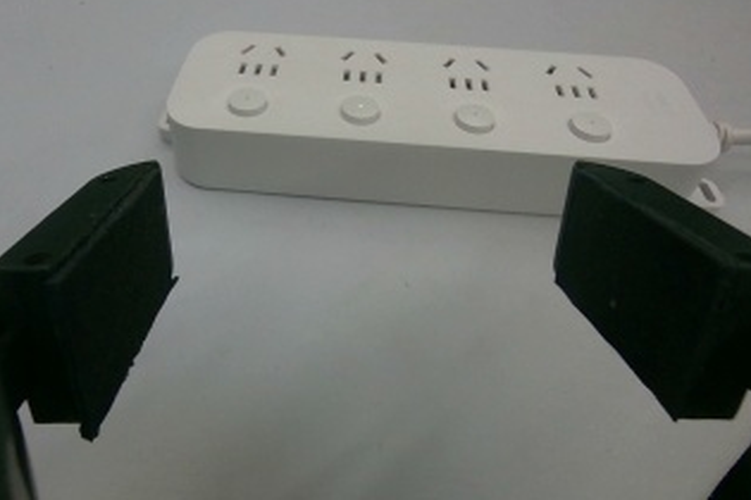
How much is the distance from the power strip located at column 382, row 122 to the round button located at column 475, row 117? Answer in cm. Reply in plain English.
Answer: Between the power strip located at column 382, row 122 and the round button located at column 475, row 117, the distance is 3.4 centimeters.
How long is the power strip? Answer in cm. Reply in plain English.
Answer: Based on the photo, the length of the power strip is estimated at 20.0 centimeters.
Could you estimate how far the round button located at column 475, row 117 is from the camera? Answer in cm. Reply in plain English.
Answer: In this image, the depth of the round button located at column 475, row 117 is roughly 18.8 centimeters.
